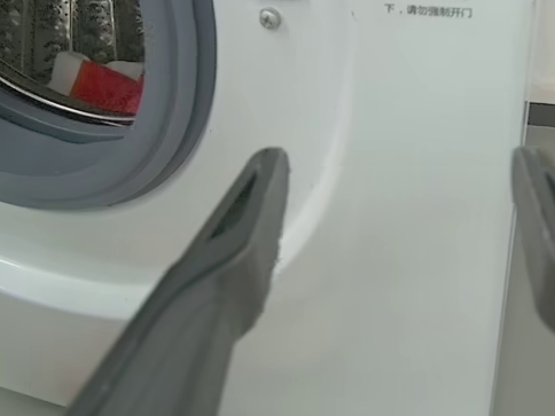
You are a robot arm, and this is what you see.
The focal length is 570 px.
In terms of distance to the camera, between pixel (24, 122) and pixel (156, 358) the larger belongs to pixel (24, 122).
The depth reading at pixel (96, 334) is 45.6 centimetres.
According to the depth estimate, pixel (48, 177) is 37.4 centimetres from the camera.
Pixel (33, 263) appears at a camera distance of 45.7 centimetres.
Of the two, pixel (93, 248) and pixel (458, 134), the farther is pixel (93, 248).
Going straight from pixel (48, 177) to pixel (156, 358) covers 32.6 centimetres.
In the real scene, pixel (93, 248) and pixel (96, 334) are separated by 7.8 centimetres, point to point.
